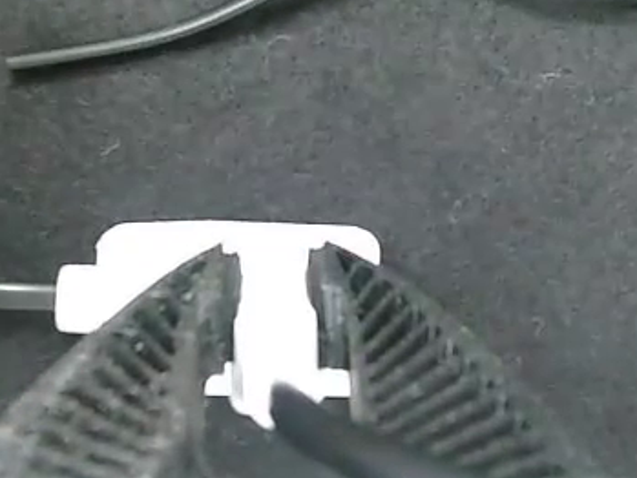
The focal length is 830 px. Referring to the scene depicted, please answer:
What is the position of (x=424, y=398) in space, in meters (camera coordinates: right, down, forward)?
(0.012, 0.019, 0.099)

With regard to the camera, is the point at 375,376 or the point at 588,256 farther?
the point at 588,256

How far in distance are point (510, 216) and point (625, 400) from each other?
0.044 meters

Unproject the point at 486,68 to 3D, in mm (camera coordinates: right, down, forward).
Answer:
(34, -35, 165)

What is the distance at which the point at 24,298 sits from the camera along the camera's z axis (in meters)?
0.156

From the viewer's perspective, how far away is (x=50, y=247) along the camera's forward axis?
0.158m

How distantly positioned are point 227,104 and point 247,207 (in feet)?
0.067

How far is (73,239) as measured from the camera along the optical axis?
15.9cm

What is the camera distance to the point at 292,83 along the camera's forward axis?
0.530ft

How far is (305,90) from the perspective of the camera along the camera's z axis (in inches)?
6.38

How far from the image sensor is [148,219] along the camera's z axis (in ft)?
0.524

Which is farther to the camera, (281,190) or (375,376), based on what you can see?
(281,190)

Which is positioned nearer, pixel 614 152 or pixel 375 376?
pixel 375 376

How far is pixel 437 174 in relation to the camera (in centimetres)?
16.5

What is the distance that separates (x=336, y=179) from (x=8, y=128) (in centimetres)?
6.3

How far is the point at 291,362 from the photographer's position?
12.2 centimetres

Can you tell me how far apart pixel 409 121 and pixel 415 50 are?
0.014 metres

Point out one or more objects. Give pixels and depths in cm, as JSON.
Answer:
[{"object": "white plug", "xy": [143, 261], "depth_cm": 14.1}]
